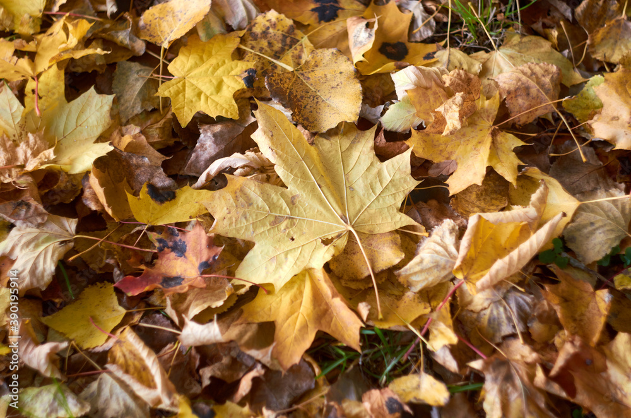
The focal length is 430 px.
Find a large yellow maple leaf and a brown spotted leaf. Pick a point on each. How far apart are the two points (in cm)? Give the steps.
Large yellow maple leaf: at (309, 197), depth ≈ 30.7 cm
Brown spotted leaf: at (175, 263), depth ≈ 30.8 cm
Difference across the image ≈ 10.6 cm
Depth difference = 30.8 - 30.7 = 0.1 cm
Distance = √(difference across the image² + depth difference²) = √(10.6² + 0.1²) = 10.6 cm
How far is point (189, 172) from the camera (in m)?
0.358
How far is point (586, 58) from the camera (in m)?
0.392
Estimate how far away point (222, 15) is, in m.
0.382
